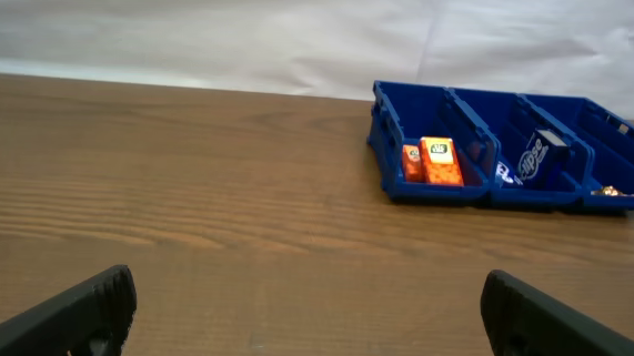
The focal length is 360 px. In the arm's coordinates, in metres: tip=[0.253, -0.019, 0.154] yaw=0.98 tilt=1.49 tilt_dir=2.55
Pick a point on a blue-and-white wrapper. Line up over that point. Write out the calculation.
Blue-and-white wrapper: at (531, 158)
Going straight down, the gripper lands: below the image
Error right in the image ~ 0.256 m
Error up in the image ~ 0.303 m
Image right, in the arm's axes = (cos(yaw), sin(yaw)) = (cos(0.98), sin(0.98)) = (0.557, 0.830)
Image up, in the arm's axes = (-sin(yaw), cos(yaw)) = (-0.830, 0.557)
Move = error right * image right + error up * image up = 0.256 * (0.557, 0.830) + 0.303 * (-0.830, 0.557) = (-0.109, 0.381) m
New position = tip + move = (0.253, -0.019) + (-0.109, 0.381) = (0.144, 0.362) m
Distance to move = sqrt((-0.109)**2 + 0.381**2) = 0.396 m
Lined up already (within 0.02 m)? 0.396 >= 0.02, so no
